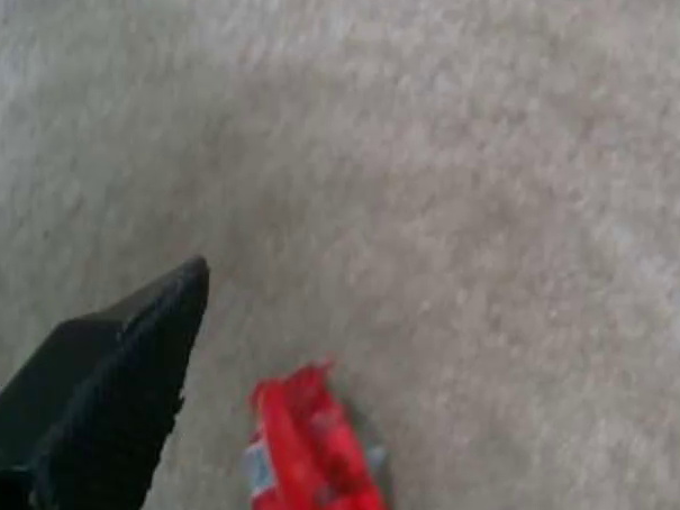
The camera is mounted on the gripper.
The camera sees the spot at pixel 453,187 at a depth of 26 cm.
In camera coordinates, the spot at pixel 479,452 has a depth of 21 cm.
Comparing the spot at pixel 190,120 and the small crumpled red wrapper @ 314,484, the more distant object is the spot at pixel 190,120.
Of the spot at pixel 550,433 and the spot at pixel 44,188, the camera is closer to the spot at pixel 550,433.
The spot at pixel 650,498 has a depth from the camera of 19 cm.
